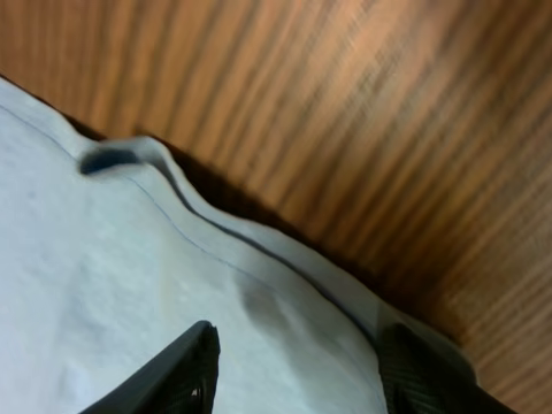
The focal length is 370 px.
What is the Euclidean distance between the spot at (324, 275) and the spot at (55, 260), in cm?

11.5cm

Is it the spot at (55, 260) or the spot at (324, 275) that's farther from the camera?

the spot at (55, 260)

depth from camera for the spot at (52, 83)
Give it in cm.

12.0cm

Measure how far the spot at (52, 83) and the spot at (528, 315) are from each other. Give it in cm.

15.0cm

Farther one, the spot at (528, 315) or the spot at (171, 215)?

the spot at (171, 215)

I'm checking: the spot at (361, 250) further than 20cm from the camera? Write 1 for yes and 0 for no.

0

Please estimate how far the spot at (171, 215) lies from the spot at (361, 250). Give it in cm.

5.9cm

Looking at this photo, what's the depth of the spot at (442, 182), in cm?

8.3cm

